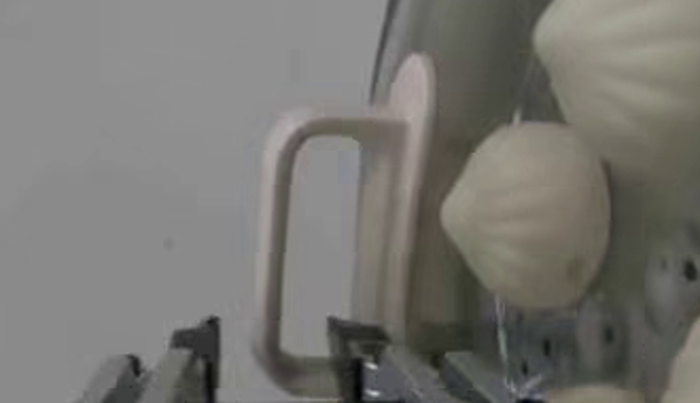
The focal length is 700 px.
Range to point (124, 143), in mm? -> ~483 mm.
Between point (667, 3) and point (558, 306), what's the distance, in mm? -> ~137 mm.
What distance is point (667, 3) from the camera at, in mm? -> ~200 mm.
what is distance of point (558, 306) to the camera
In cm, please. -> ~29.7 cm.
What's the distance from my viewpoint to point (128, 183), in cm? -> ~48.8 cm.
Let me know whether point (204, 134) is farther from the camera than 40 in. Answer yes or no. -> No.
